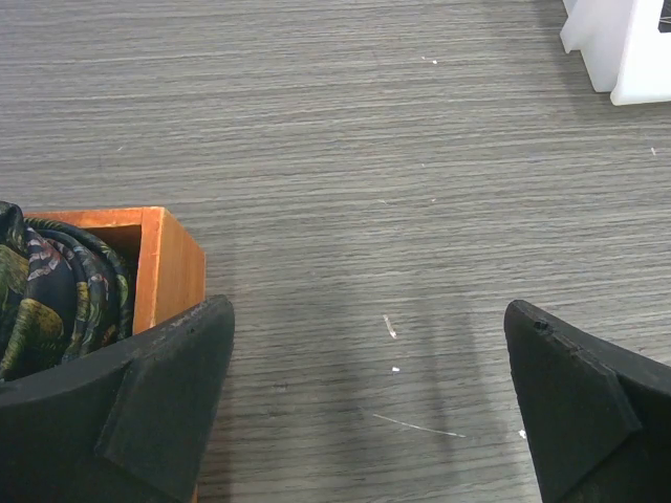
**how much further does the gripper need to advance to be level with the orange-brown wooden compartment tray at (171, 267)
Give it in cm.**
Something like 1.5cm.

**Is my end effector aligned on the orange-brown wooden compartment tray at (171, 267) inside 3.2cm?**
no

